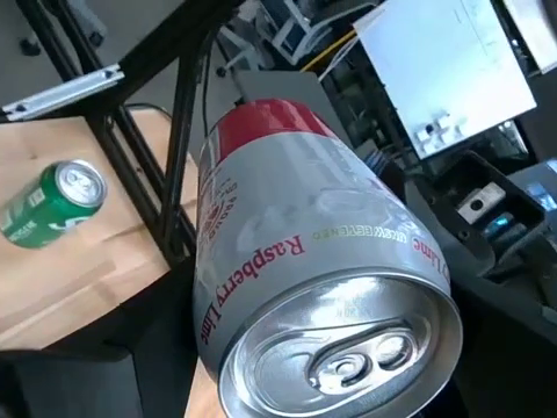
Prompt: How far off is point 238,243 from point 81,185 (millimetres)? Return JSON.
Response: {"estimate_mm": 358}

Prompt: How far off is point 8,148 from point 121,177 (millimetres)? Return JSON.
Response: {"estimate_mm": 149}

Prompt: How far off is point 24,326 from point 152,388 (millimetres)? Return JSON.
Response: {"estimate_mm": 425}

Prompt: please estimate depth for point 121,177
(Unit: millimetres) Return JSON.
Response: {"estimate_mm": 580}

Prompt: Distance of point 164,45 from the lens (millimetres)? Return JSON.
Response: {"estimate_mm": 481}

